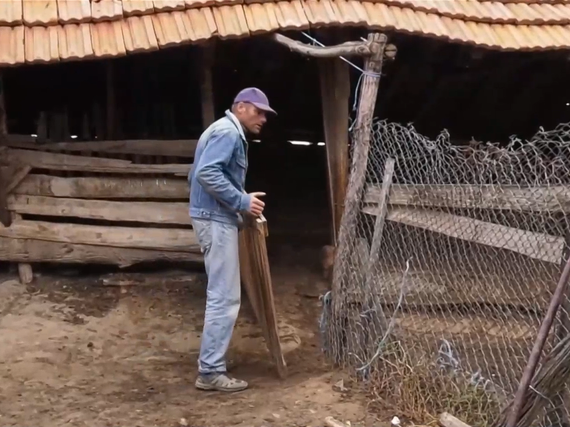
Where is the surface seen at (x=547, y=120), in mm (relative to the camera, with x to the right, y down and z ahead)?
(3365, -1198, 8343)

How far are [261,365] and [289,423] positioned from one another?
94 cm

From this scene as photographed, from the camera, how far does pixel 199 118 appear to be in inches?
327

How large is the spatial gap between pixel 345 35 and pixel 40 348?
330cm

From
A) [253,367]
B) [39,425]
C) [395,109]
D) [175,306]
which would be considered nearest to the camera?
[39,425]

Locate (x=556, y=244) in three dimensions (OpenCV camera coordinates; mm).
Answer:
(1225, 140, 2934)

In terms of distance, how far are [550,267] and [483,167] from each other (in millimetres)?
1296

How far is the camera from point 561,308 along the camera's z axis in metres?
2.80

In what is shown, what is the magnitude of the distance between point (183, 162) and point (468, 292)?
2.90m

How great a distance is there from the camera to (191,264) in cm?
595

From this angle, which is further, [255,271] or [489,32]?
[489,32]

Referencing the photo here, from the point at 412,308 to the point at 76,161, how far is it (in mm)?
3231

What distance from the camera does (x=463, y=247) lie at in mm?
3675

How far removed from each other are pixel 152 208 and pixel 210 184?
6.97 feet

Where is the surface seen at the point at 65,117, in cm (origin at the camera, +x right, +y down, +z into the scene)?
(-204, -89, 610)

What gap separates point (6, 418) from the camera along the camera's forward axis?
12.1ft

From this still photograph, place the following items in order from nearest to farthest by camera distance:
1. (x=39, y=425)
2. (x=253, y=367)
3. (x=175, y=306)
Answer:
(x=39, y=425), (x=253, y=367), (x=175, y=306)

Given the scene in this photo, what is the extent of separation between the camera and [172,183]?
578cm

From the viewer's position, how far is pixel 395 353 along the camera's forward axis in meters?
3.86

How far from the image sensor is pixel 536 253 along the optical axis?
9.97 feet

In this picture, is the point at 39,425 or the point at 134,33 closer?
the point at 39,425

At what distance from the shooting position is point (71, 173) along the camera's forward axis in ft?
19.3
